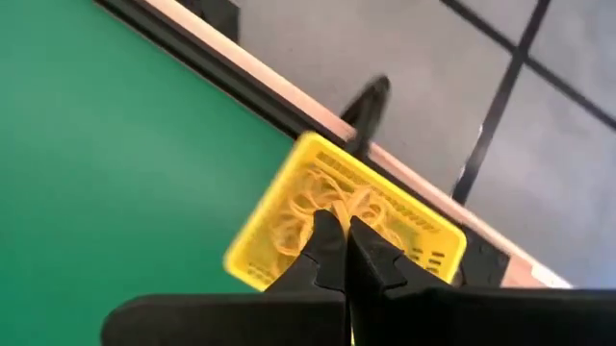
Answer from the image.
the yellow basket at (288, 208) distance from lens:
9 inches.
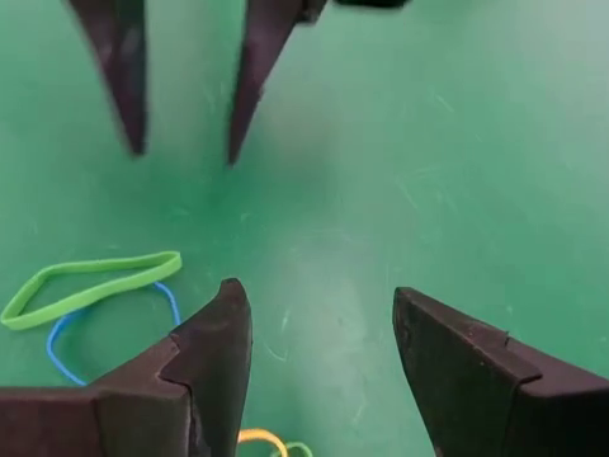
the point at (339, 428) distance from lens:
7 inches.
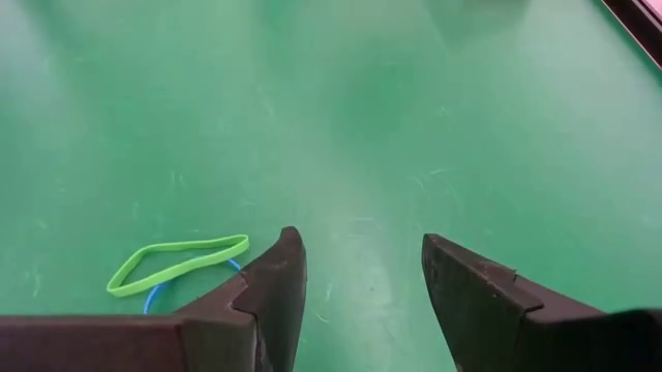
the point at (588, 145) distance from lens:
11 inches.
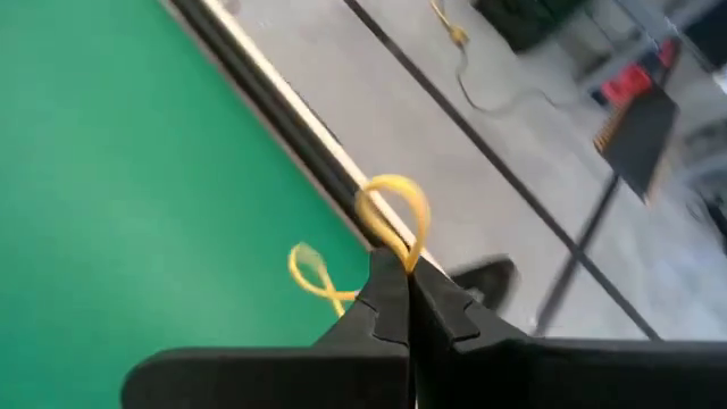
the point at (511, 216) distance from lens:
65 inches.
